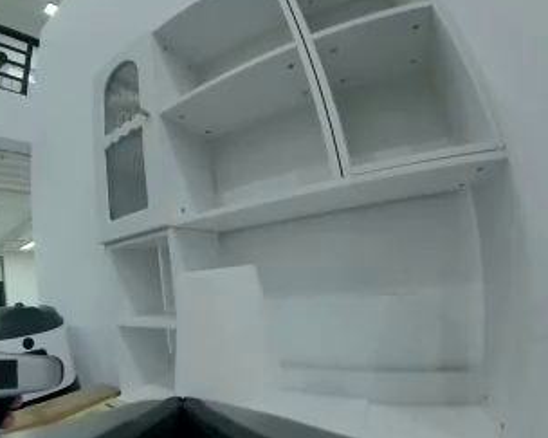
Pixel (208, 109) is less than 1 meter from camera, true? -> yep
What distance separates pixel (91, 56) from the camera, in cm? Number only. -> 131
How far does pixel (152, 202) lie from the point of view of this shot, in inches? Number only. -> 26
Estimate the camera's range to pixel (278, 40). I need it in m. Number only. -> 0.86
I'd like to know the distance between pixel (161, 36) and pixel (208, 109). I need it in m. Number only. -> 0.34
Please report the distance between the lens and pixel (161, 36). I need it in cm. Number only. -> 78
